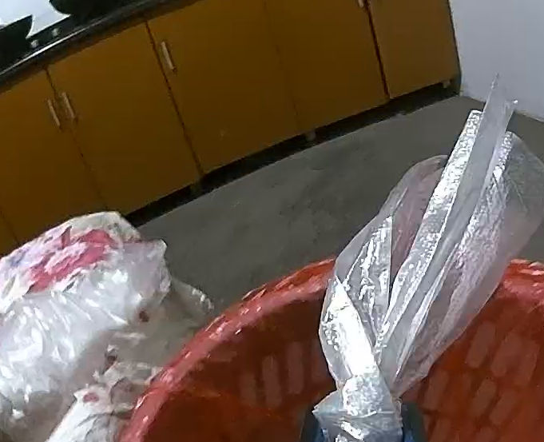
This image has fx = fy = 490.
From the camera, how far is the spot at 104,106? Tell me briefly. The spot at 104,106 has a depth from the camera of 65.5 in.
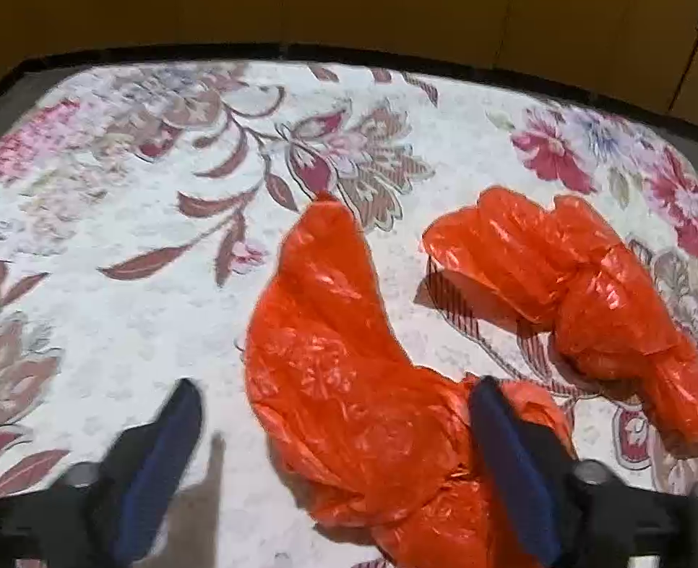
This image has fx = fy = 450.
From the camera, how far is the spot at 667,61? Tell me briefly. The spot at 667,61 has a depth from the camera of 48.1 in.
